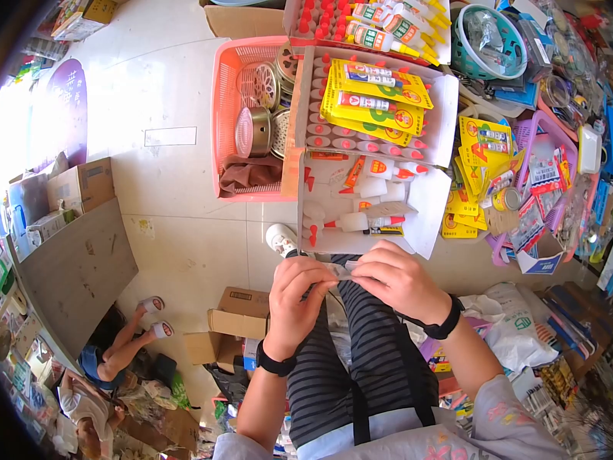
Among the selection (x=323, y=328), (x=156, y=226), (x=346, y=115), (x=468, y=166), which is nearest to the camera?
(x=346, y=115)

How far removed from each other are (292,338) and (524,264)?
62.0 centimetres

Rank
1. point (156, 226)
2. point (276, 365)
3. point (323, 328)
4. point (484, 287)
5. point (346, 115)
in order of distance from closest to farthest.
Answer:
point (276, 365) → point (346, 115) → point (323, 328) → point (156, 226) → point (484, 287)

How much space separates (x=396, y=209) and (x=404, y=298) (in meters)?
0.263

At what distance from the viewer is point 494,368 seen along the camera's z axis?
8.70 inches

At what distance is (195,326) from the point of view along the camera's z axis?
130.3 centimetres

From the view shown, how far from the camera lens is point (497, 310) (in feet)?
3.279

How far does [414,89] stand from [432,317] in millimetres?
345

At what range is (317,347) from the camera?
1.826ft

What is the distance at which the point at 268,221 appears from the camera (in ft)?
3.316

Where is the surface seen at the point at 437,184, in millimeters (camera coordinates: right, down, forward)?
(244, -87, 387)

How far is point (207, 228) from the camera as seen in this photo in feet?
3.385

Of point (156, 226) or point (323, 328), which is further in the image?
point (156, 226)

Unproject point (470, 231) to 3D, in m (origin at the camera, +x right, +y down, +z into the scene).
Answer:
(0.364, 0.003, 0.436)

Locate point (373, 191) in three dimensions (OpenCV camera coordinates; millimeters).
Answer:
(137, -80, 467)

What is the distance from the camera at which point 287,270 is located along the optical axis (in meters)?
0.273

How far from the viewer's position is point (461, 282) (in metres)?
1.220

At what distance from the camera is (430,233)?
41.2 cm

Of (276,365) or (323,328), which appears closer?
(276,365)

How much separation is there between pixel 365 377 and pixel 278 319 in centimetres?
34.1

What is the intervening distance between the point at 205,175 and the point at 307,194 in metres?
0.630

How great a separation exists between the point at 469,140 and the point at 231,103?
616 millimetres
